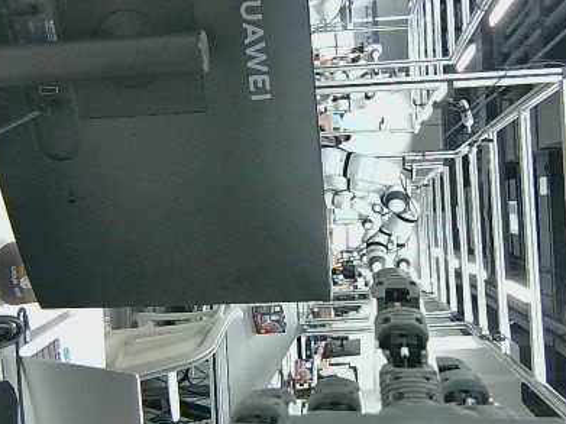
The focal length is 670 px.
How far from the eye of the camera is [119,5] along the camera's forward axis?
0.61 m

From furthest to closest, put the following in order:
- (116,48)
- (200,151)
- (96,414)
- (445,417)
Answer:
(96,414)
(200,151)
(116,48)
(445,417)

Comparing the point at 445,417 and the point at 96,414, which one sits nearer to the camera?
the point at 445,417

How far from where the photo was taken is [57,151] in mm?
681

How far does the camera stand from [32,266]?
0.75m

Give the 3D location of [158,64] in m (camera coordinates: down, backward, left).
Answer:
(-0.122, -0.567, 0.102)

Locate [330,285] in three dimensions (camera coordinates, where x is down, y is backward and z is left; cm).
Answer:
(7.8, -71.0, -5.1)

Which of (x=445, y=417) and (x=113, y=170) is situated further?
(x=113, y=170)

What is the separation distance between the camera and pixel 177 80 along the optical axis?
2.072ft

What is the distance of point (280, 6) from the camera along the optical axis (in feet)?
1.94

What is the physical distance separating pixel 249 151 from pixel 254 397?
0.49 metres

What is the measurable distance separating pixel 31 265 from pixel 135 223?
0.455 feet

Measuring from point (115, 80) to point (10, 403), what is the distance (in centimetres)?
36.1

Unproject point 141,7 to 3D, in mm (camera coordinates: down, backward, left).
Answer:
(-180, -606, 124)

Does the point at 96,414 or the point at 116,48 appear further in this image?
the point at 96,414

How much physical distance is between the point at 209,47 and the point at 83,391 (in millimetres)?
446

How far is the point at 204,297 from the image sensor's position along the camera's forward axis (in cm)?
72.6

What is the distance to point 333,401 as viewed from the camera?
17.7cm

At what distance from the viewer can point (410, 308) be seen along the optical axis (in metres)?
0.23

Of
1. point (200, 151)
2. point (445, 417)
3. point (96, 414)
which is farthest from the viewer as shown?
point (96, 414)

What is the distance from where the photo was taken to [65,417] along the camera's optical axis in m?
0.82

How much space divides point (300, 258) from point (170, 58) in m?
0.24

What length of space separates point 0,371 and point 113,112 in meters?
0.35
